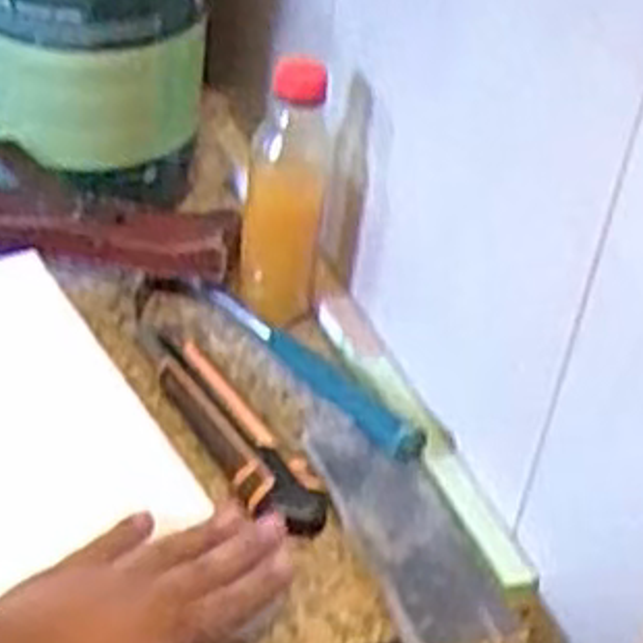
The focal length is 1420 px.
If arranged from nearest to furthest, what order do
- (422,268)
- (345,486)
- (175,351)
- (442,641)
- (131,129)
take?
(442,641), (345,486), (175,351), (131,129), (422,268)

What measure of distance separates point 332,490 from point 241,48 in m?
0.396

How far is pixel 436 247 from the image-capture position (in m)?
1.159

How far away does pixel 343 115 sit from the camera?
0.930m

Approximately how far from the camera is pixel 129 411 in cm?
84.3

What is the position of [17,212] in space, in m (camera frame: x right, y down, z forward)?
(-0.208, -0.074, 0.987)

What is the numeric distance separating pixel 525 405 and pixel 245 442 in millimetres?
380

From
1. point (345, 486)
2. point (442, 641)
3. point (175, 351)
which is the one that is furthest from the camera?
point (175, 351)

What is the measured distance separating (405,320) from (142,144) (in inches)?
11.78

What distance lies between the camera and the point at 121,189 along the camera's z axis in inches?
40.38

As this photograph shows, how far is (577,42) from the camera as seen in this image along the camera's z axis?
922 mm

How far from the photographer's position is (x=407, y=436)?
84.1 cm

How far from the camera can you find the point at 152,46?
3.220 ft

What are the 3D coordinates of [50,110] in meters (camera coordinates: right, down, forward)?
(-0.184, -0.142, 0.984)

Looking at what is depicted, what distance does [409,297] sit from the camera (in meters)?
1.215

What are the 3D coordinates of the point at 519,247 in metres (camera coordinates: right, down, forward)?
(0.151, -0.056, 1.090)

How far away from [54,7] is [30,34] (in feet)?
0.111

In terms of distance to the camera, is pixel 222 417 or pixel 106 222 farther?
pixel 106 222

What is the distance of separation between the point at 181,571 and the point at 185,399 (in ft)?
0.646

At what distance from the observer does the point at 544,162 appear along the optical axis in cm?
101.6

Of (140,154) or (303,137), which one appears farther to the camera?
(140,154)

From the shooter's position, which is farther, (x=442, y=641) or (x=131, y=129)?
(x=131, y=129)

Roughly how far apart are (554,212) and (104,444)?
377mm
